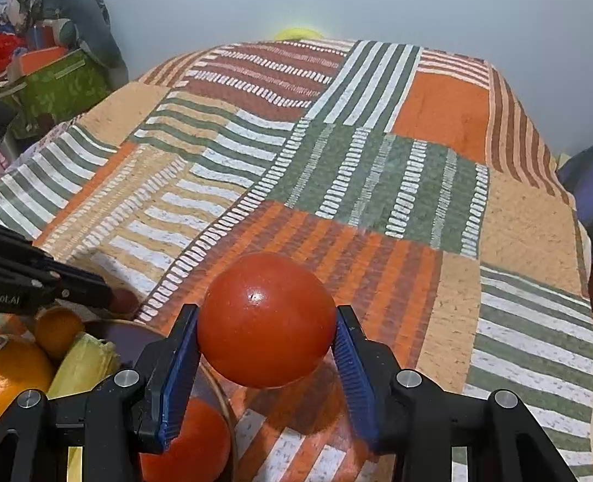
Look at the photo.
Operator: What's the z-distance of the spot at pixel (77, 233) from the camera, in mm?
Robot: 286
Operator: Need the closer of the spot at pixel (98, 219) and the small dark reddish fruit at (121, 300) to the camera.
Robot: small dark reddish fruit at (121, 300)
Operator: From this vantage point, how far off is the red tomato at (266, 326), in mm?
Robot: 98
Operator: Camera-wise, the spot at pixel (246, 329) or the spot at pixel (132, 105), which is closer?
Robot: spot at pixel (246, 329)
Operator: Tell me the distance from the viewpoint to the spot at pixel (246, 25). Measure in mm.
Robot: 1086
